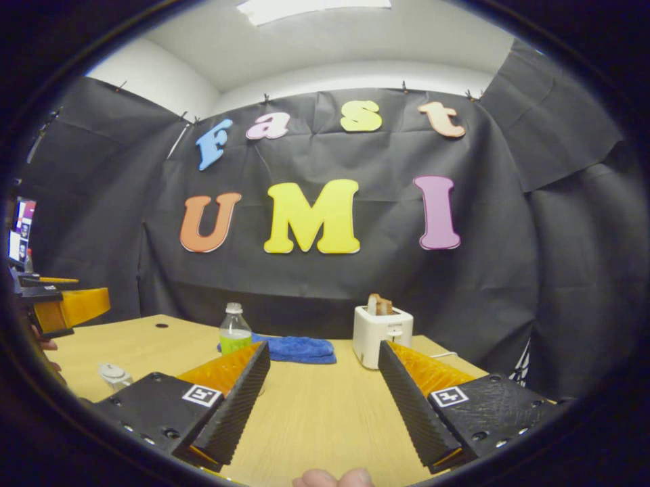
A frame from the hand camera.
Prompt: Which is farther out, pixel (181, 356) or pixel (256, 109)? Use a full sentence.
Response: Of pixel (181, 356) and pixel (256, 109), the more remote from the camera is pixel (256, 109).

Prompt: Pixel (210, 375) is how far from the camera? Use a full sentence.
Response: The photo places pixel (210, 375) at a depth of 8 centimeters.

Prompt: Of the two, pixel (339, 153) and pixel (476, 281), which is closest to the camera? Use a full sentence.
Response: Between pixel (476, 281) and pixel (339, 153), the nearer to the camera turns out to be pixel (476, 281).

